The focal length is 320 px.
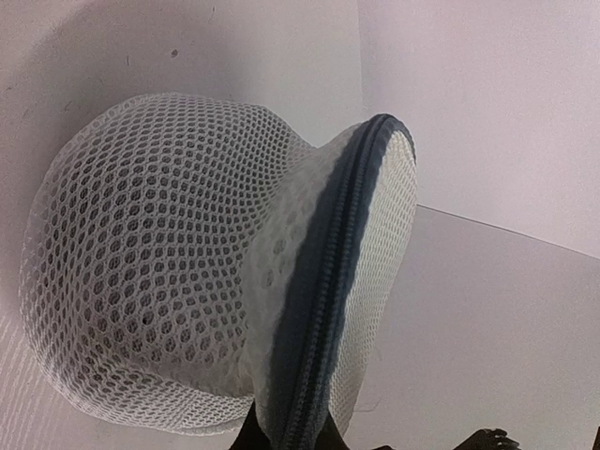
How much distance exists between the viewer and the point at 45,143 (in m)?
0.10

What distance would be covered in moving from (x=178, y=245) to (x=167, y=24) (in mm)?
116

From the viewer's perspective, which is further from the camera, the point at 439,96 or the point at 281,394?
the point at 439,96

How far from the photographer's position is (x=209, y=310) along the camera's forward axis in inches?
3.77

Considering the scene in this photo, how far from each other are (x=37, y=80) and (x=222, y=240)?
0.10m

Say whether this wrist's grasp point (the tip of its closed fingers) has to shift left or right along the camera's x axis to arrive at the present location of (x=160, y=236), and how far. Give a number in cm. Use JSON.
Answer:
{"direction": "left", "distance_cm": 4.2}

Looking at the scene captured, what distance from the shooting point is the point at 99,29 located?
101 mm

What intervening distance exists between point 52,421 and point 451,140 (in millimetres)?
801

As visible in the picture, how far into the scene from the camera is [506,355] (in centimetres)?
70.2

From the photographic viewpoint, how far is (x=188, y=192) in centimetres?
10.6

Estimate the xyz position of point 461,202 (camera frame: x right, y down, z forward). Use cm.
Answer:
(49.9, -5.3, 85.6)

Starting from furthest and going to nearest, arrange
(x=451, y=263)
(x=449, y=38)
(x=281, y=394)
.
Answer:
(x=451, y=263) → (x=449, y=38) → (x=281, y=394)

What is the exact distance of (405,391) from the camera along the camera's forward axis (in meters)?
0.72

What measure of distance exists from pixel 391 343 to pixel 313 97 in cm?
68.6

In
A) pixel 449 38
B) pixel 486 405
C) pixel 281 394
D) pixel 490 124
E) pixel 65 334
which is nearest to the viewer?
pixel 281 394

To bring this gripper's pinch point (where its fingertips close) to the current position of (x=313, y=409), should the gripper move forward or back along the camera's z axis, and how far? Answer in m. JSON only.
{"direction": "back", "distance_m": 0.028}

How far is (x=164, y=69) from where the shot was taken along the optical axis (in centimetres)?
14.4

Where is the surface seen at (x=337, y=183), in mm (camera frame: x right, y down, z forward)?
(11, -9, 77)

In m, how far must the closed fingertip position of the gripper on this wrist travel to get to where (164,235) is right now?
0.06

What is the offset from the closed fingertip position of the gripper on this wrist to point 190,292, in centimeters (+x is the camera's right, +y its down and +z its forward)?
(-3.1, -3.0, 0.3)

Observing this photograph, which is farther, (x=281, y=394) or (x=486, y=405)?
(x=486, y=405)

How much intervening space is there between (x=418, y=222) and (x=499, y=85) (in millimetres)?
524

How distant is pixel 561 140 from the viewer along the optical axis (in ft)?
1.66

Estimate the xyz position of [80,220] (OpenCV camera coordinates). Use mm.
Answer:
(-72, 0, 92)

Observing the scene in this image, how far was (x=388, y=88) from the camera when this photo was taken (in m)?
0.61

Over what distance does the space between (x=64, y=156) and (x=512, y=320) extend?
3.331 feet

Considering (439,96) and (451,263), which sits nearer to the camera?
(439,96)
